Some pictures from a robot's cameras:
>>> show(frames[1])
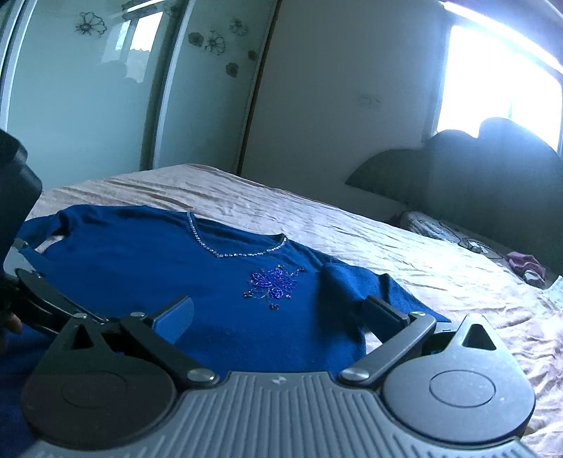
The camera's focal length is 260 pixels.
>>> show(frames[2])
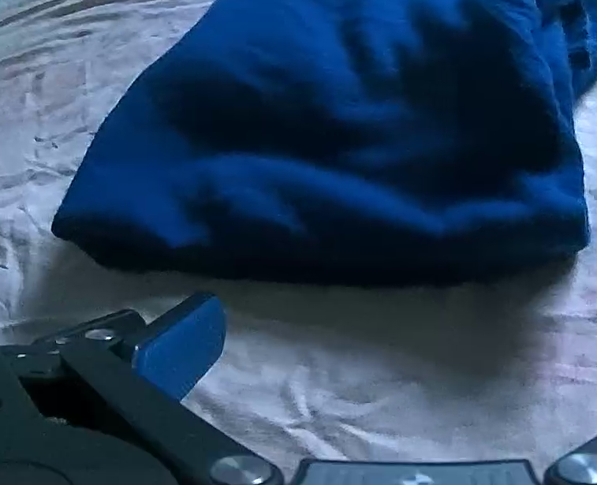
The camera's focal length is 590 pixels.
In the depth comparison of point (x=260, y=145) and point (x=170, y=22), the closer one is point (x=260, y=145).
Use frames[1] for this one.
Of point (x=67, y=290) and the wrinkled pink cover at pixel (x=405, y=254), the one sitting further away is the wrinkled pink cover at pixel (x=405, y=254).
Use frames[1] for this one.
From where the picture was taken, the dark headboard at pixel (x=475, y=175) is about 46 inches away.
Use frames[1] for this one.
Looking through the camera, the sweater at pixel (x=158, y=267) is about 11 inches away.
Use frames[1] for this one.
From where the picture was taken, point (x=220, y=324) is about 9 inches away.
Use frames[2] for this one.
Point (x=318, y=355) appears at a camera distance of 7 inches.
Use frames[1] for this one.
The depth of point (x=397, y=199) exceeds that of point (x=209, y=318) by 46 inches.
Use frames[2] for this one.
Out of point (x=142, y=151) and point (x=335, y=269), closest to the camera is point (x=335, y=269).
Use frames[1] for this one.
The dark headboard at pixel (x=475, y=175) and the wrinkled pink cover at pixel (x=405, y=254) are 44 inches apart.
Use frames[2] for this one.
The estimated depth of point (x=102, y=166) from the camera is 9 inches.
